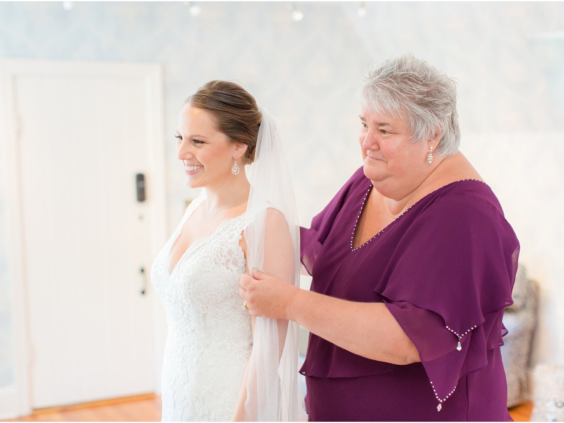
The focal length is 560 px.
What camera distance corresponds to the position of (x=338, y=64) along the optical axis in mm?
4576

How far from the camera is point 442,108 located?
137 centimetres

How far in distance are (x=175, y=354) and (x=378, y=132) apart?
2.91 ft

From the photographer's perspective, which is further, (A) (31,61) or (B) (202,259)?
(A) (31,61)

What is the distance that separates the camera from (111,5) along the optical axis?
394 centimetres

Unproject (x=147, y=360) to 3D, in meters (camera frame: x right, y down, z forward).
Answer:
(-1.02, 1.13, 4.28)

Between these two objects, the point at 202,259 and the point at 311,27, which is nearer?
the point at 202,259

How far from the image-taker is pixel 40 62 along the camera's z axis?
12.6 feet

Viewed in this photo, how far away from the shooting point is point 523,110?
12.1ft

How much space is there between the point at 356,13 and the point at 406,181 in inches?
130

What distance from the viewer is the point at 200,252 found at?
5.26ft

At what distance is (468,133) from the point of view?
163 inches

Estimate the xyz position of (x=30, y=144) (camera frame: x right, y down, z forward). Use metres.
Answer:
(-1.75, -0.47, 3.92)

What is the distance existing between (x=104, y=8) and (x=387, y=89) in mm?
3182

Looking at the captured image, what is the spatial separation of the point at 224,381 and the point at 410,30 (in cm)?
325

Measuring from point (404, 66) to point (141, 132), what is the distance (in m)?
3.06

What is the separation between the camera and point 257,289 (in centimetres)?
140

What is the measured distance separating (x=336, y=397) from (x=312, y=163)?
3179 mm

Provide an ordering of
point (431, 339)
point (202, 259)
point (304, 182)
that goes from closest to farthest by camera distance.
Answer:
point (431, 339) → point (202, 259) → point (304, 182)

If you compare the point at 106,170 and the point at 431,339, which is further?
the point at 106,170

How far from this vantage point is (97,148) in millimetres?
4037

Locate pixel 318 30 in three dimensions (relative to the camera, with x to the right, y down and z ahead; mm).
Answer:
(291, -1435, 4482)

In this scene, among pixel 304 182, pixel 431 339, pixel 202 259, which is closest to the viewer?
pixel 431 339
